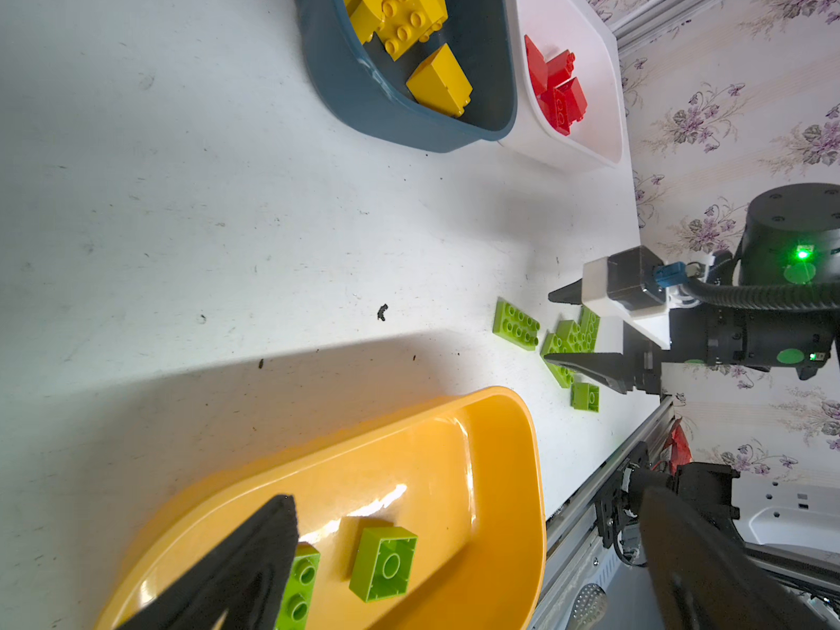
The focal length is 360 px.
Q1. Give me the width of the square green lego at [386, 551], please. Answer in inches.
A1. 1.4 in or so.

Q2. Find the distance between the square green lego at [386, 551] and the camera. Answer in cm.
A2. The camera is 22.4 cm from the square green lego at [386, 551].

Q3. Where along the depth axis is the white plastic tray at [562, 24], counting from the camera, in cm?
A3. Close to 42.7 cm.

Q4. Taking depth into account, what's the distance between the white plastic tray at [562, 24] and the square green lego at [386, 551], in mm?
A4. Straight line: 530 mm.

